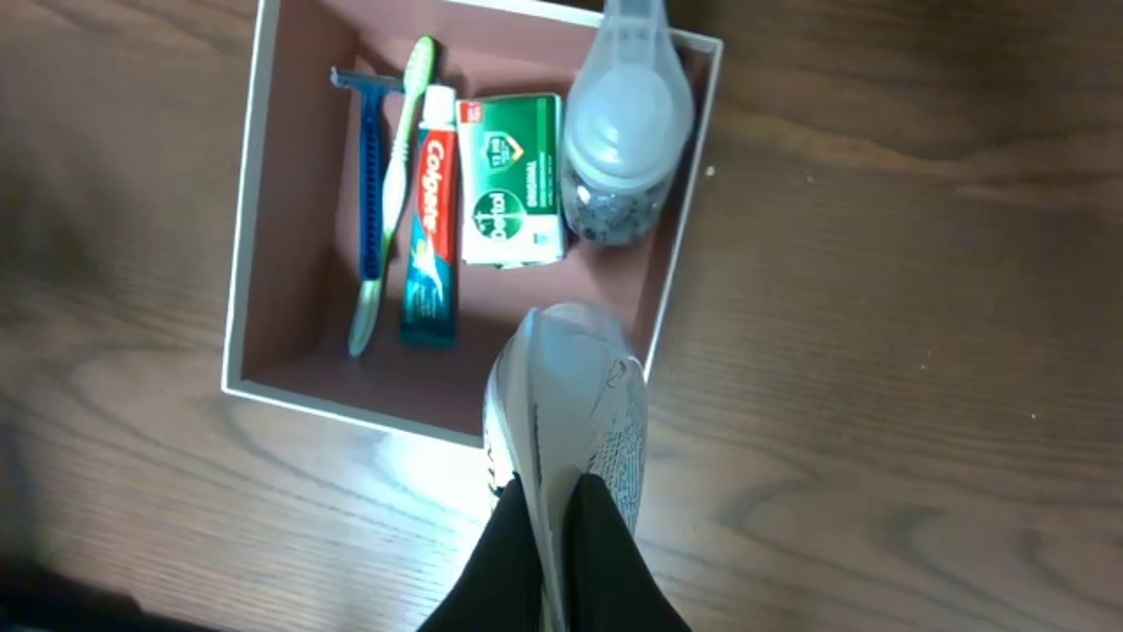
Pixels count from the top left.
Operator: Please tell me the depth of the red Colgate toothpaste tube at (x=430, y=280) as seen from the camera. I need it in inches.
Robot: 12.9 inches
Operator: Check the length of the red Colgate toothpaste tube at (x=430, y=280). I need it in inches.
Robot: 5.7 inches
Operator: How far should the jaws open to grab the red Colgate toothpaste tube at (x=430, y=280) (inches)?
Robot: 1.0 inches
